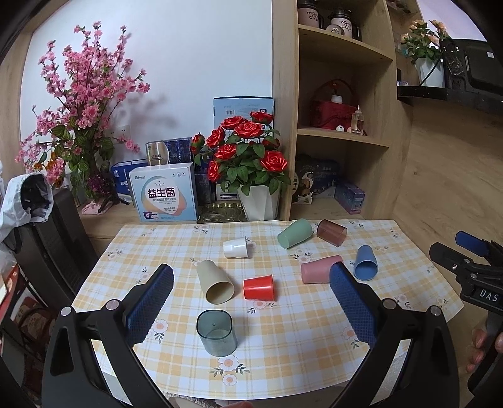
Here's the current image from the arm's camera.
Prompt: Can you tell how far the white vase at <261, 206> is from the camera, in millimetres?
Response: The estimated depth of the white vase at <261, 206> from the camera is 691 mm.

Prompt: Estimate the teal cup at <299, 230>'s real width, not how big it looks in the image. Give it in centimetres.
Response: The teal cup at <299, 230> measures 6.3 cm across.

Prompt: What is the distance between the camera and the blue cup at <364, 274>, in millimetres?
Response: The camera is separated from the blue cup at <364, 274> by 468 mm.

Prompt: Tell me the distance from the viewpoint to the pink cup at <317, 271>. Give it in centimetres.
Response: Relative to the camera, the pink cup at <317, 271> sits at a depth of 44.0 cm.

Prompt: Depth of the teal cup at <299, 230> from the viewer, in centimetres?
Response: The estimated depth of the teal cup at <299, 230> from the camera is 59.4 cm.

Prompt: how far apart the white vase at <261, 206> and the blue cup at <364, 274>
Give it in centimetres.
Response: In the real scene, the white vase at <261, 206> and the blue cup at <364, 274> are separated by 41.7 cm, point to point.

